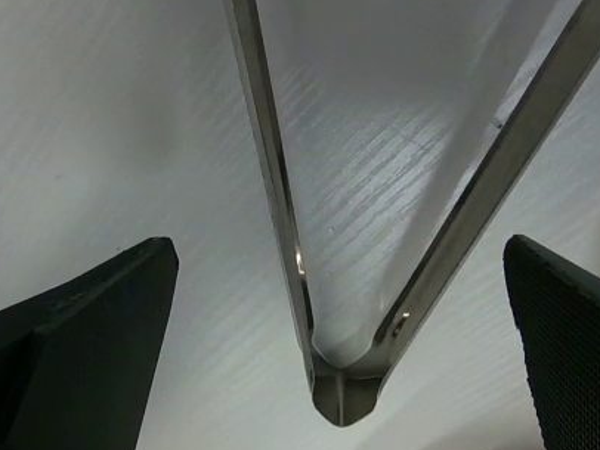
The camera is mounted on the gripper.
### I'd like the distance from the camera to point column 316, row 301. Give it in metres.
~0.196 metres.

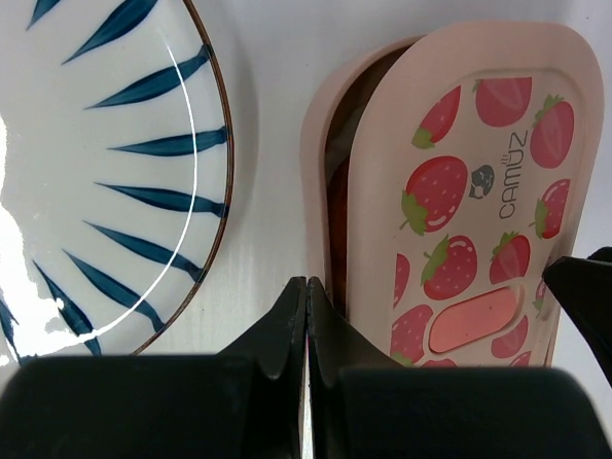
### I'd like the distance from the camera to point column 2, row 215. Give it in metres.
~0.147 metres.

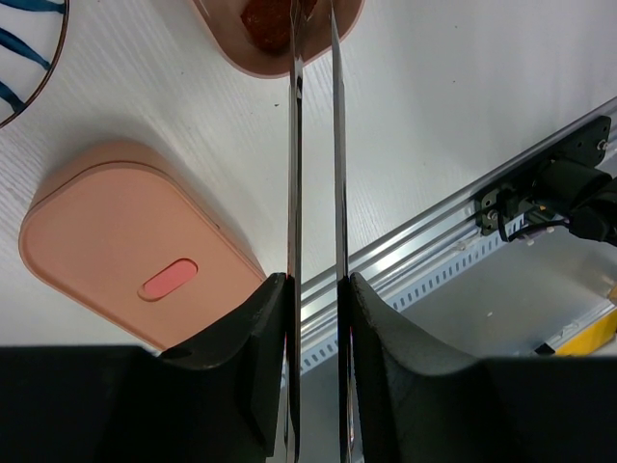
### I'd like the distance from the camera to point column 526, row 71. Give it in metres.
~0.370 metres.

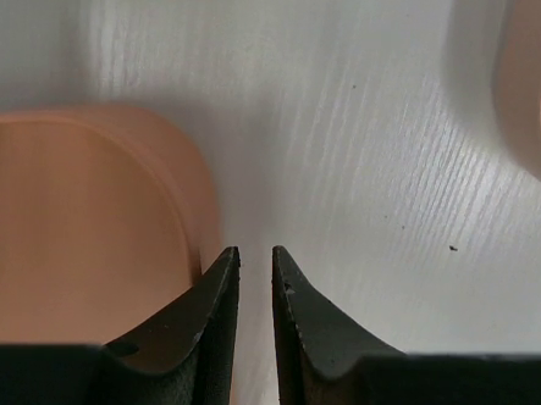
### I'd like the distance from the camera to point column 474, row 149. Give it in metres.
~0.167 metres.

